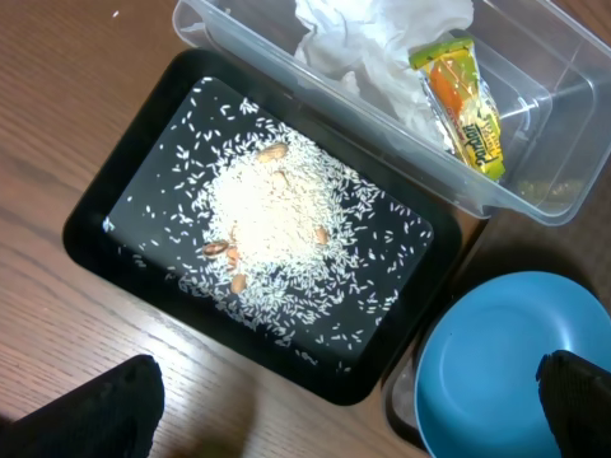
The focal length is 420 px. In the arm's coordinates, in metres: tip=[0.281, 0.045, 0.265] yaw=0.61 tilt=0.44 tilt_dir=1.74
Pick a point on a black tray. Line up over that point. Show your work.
Black tray: pixel (103, 253)
Where the gripper would land: (285, 250)
Offset right in the image ≈ -0.148 m
Offset up in the image ≈ -0.002 m
Image right, in the arm's axes = (cos(yaw), sin(yaw)) = (cos(0.61), sin(0.61)) = (0.820, 0.573)
Image up, in the arm's axes = (-sin(yaw), cos(yaw)) = (-0.573, 0.820)
Move = offset right × image right + offset up × image up = -0.148 × (0.820, 0.573) + (-0.002) × (-0.573, 0.820) = (-0.120, -0.086) m
Goal = tip + move = (0.281, 0.045) + (-0.120, -0.086) = (0.161, -0.041) m
Length of the move = √((-0.120)² + (-0.086)²) = 0.148 m
Lined up before the move (within 0.02 m)? 0.148 ≥ 0.02, so no
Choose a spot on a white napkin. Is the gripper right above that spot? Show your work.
White napkin: pixel (360, 40)
Where the gripper would land: (285, 250)
Offset right in the image ≈ 0.059 m
Offset up in the image ≈ 0.173 m
Image right, in the arm's axes = (cos(yaw), sin(yaw)) = (cos(0.61), sin(0.61)) = (0.820, 0.573)
Image up, in the arm's axes = (-sin(yaw), cos(yaw)) = (-0.573, 0.820)
Move = offset right × image right + offset up × image up = 0.059 × (0.820, 0.573) + 0.173 × (-0.573, 0.820) = (-0.051, 0.176) m
Goal = tip + move = (0.281, 0.045) + (-0.051, 0.176) = (0.230, 0.221) m
Length of the move = √((-0.051)² + 0.176²) = 0.183 m
Lined up (within 0.02 m)? 0.183 ≥ 0.02, so no
